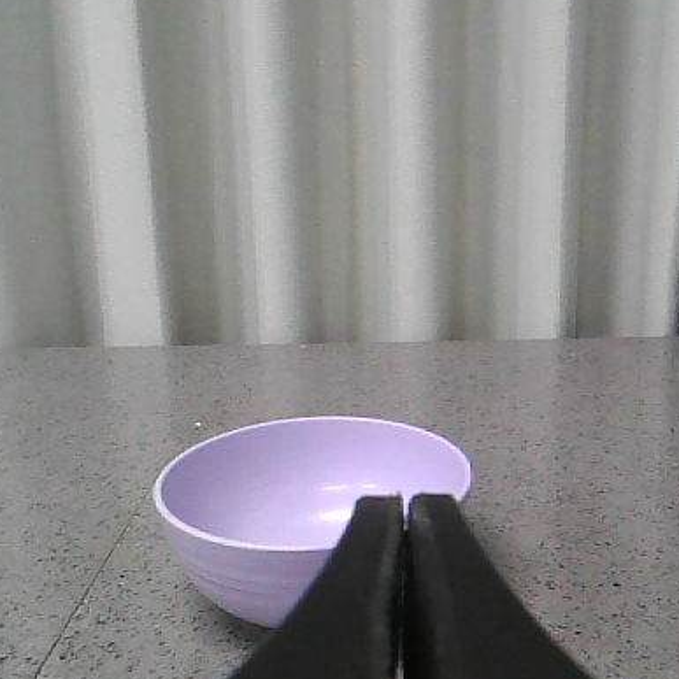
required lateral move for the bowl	Left
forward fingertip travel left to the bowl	255 millimetres
